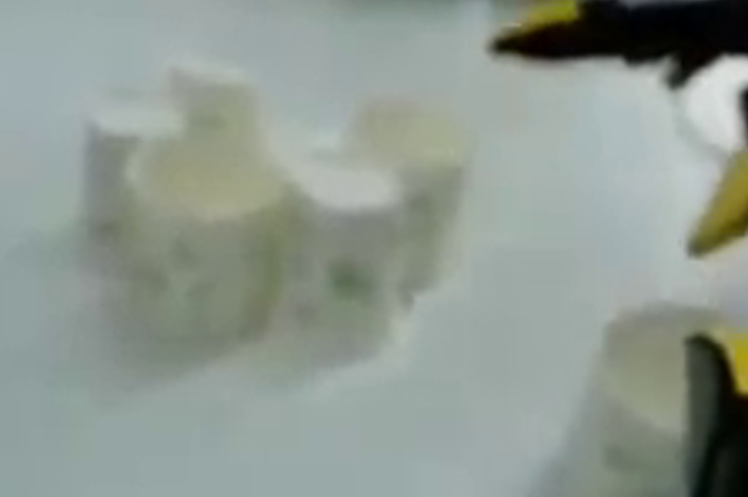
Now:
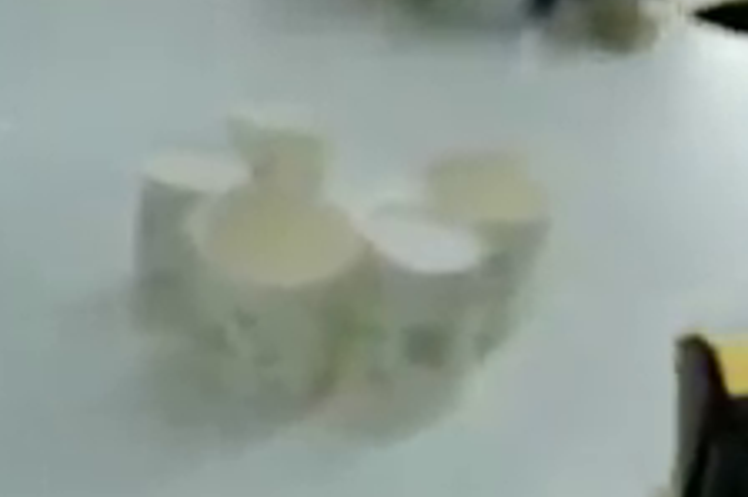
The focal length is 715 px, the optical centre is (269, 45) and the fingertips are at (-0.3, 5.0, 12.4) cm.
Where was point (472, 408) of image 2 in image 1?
[401, 342]
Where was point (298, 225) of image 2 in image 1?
[233, 171]
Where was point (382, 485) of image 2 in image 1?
[315, 415]
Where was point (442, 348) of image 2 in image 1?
[368, 283]
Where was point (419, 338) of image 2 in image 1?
[343, 273]
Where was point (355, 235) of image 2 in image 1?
[283, 178]
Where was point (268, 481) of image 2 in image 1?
[204, 410]
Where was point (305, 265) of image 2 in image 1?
[234, 203]
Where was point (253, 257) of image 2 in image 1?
[186, 196]
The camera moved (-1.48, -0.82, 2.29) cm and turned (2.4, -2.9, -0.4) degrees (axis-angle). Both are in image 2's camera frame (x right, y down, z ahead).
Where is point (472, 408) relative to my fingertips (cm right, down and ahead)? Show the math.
Match in image 1: (401, 342)
Lens distortion: too large to triangulate
Depth ≈ 29.2 cm
Right of the camera ≈ 9.4 cm
Down from the camera ≈ 16.9 cm
From the fingertips = (right, down, depth) - fingertips = (9.4, 16.9, 29.2) - (-0.3, 5.0, 12.4) = (9.7, 11.9, 16.8) cm
Would the fingertips close on that exact spot? no
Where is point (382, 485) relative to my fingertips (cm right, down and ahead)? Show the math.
Match in image 1: (315, 415)
Lens distortion: too large to triangulate
Depth ≈ 25.0 cm
Right of the camera ≈ 4.6 cm
Down from the camera ≈ 18.0 cm
From the fingertips = (right, down, depth) - fingertips = (4.6, 18.0, 25.0) - (-0.3, 5.0, 12.4) = (4.9, 13.0, 12.6) cm
Would the fingertips close on that exact spot? no
